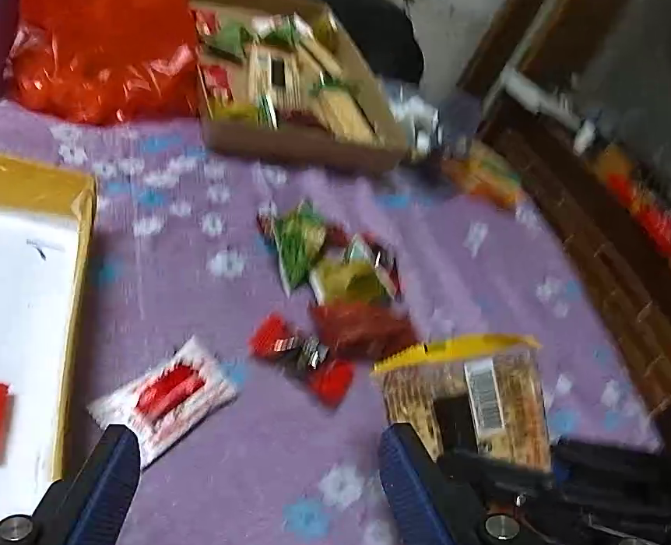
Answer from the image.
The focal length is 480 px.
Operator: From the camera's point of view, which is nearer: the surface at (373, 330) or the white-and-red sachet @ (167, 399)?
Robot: the white-and-red sachet @ (167, 399)
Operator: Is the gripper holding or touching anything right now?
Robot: It seems to be at a clear packet with a barcode.
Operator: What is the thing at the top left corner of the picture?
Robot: It looks like a shiny red plastic bag.
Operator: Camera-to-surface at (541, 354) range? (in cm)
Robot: about 43.2 cm
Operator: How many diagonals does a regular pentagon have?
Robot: A regular pentagon has five diagonals.
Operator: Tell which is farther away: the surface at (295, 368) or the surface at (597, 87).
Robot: the surface at (597, 87)
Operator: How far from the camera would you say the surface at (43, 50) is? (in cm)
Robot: about 32.1 cm
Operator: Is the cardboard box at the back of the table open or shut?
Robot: The box is open, with its contents showing.
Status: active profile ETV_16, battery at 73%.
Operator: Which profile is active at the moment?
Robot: ETV_16
